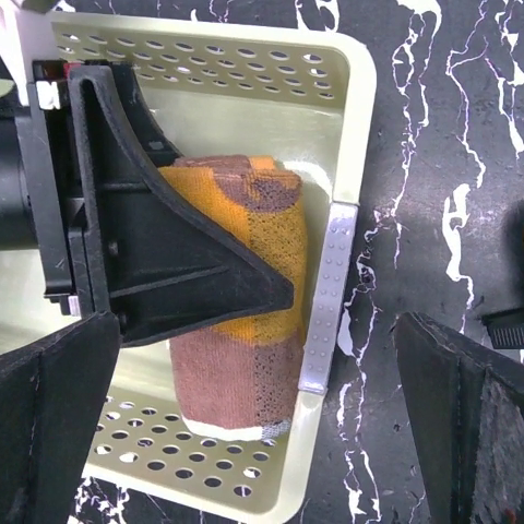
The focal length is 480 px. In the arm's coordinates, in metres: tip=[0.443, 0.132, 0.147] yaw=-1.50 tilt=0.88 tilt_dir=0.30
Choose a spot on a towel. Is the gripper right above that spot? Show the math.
Towel: pixel (238, 357)
Going straight down, the gripper lands at: (322, 290)
Error right in the picture ≈ -0.029 m
Error up in the picture ≈ -0.026 m
Picture right, in the arm's axes = (cos(yaw), sin(yaw)) = (cos(-1.50), sin(-1.50)) = (0.071, -0.997)
Picture up, in the arm's axes = (-sin(yaw), cos(yaw)) = (0.997, 0.071)
Move = error right * picture right + error up * picture up = -0.029 * (0.071, -0.997) + (-0.026) * (0.997, 0.071) = (-0.028, 0.027) m
Target = tip + move = (0.443, 0.132) + (-0.028, 0.027) = (0.415, 0.159) m
Length of the move = sqrt((-0.028)^2 + 0.027^2) = 0.039 m
Lined up (within 0.02 m)? 0.039 >= 0.02, so no
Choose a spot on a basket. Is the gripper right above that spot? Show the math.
Basket: pixel (253, 90)
Going straight down, the gripper lands at: (322, 290)
Error right in the picture ≈ -0.033 m
Error up in the picture ≈ 0.112 m
Picture right, in the arm's axes = (cos(yaw), sin(yaw)) = (cos(-1.50), sin(-1.50)) = (0.071, -0.997)
Picture up, in the arm's axes = (-sin(yaw), cos(yaw)) = (0.997, 0.071)
Move = error right * picture right + error up * picture up = -0.033 * (0.071, -0.997) + 0.112 * (0.997, 0.071) = (0.109, 0.041) m
Target = tip + move = (0.443, 0.132) + (0.109, 0.041) = (0.552, 0.173) m
Length of the move = sqrt(0.109^2 + 0.041^2) = 0.116 m
Lined up (within 0.02 m)? 0.116 >= 0.02, so no
